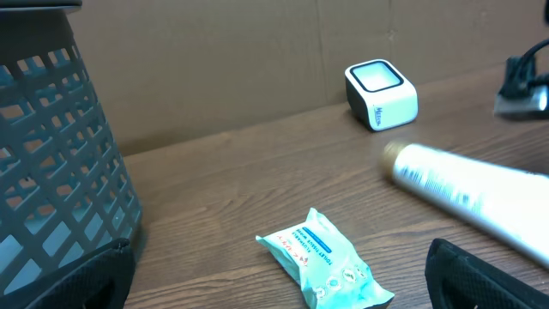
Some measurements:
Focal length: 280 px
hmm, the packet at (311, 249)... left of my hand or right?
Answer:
Right.
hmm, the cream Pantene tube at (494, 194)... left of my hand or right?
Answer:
Right.
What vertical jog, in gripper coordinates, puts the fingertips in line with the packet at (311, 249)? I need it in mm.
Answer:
Down: 121 millimetres.
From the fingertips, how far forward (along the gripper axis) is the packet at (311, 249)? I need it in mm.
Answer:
125 millimetres.
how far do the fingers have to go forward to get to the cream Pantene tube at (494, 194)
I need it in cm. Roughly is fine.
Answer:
15 centimetres.
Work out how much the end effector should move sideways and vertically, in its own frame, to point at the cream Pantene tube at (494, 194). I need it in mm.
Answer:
Right: 207 millimetres; down: 75 millimetres.
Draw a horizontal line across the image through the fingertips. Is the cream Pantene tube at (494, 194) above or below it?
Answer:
Above.
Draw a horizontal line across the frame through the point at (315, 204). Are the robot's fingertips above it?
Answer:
No.
